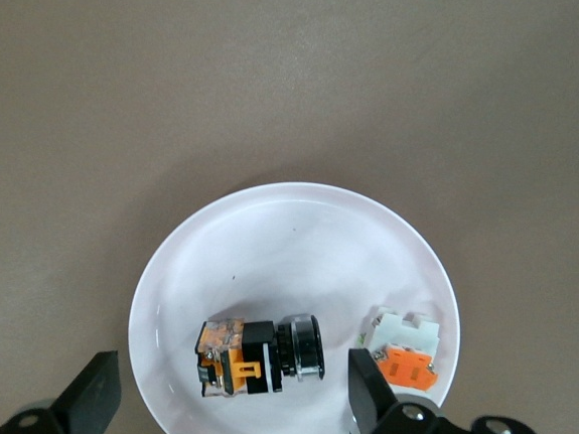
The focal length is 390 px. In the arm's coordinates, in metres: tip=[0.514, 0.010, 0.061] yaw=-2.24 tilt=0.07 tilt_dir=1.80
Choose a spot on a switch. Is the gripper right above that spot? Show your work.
Switch: pixel (257, 358)
Where the gripper would land: (244, 297)
Gap right in the image ≈ 0.008 m
Gap up in the image ≈ -0.021 m
Image right, in the arm's axes = (cos(yaw), sin(yaw)) = (cos(-2.24), sin(-2.24)) = (-0.620, -0.784)
Image up, in the arm's axes = (-sin(yaw), cos(yaw)) = (0.784, -0.620)
Move = gap right × image right + gap up × image up = 0.008 × (-0.620, -0.784) + (-0.021) × (0.784, -0.620) = (-0.021, 0.007) m
Goal = tip + move = (0.514, 0.010) + (-0.021, 0.007) = (0.493, 0.017) m
Distance to move = √((-0.021)² + 0.007²) = 0.022 m
Lined up (within 0.02 m)? 0.022 ≥ 0.02, so no
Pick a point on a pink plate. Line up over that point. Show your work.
Pink plate: pixel (195, 244)
Where the gripper would land: (244, 297)
Gap right in the image ≈ -0.027 m
Gap up in the image ≈ 0.034 m
Image right, in the arm's axes = (cos(yaw), sin(yaw)) = (cos(-2.24), sin(-2.24)) = (-0.620, -0.784)
Image up, in the arm's axes = (-sin(yaw), cos(yaw)) = (0.784, -0.620)
Move = gap right × image right + gap up × image up = -0.027 × (-0.620, -0.784) + 0.034 × (0.784, -0.620) = (0.043, 0.000) m
Goal = tip + move = (0.514, 0.010) + (0.043, 0.000) = (0.557, 0.010) m
Distance to move = √(0.043² + 0.000²) = 0.043 m
Lined up to begin with (within 0.02 m)? 0.043 ≥ 0.02, so no
